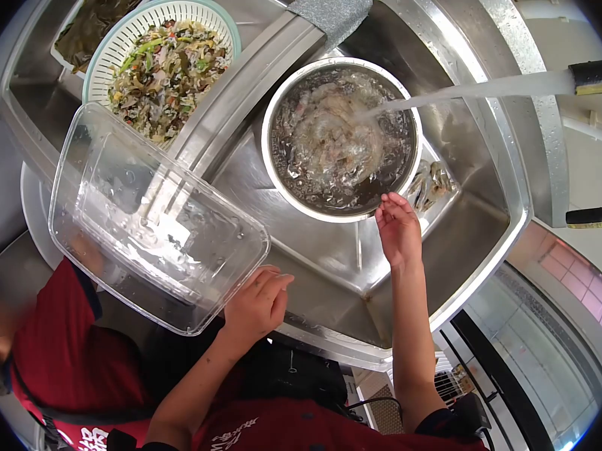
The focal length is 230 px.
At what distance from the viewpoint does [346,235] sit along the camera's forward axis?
0.56 meters

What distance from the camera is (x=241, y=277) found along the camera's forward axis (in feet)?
0.77

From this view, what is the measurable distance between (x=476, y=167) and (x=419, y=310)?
0.41 m

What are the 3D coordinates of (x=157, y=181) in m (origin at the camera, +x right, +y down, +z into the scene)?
(-0.162, -0.050, 0.220)

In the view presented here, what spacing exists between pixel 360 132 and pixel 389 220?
0.16 m

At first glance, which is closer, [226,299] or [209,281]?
[226,299]

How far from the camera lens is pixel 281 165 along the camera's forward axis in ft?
1.18

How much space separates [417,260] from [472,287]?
0.23 meters

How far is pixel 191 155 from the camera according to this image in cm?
21.6

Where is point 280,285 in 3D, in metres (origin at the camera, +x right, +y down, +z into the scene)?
(-0.026, 0.075, 0.282)

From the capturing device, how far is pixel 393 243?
340 millimetres

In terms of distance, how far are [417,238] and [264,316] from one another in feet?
0.80

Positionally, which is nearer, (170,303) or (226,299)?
(226,299)

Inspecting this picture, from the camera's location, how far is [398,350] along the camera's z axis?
11.86 inches

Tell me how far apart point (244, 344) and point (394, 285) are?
0.776ft

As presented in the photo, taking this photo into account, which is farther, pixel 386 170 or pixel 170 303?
pixel 386 170

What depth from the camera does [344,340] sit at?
39.1cm

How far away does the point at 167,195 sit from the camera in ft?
0.75

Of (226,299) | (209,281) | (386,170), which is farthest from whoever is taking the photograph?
(386,170)

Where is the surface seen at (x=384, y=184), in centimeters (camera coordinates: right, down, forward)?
(15.3, -7.5, 40.1)

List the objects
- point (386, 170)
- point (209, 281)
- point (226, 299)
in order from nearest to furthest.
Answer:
point (226, 299) → point (209, 281) → point (386, 170)

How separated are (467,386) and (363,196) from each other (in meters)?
4.08

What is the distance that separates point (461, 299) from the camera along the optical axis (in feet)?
1.32
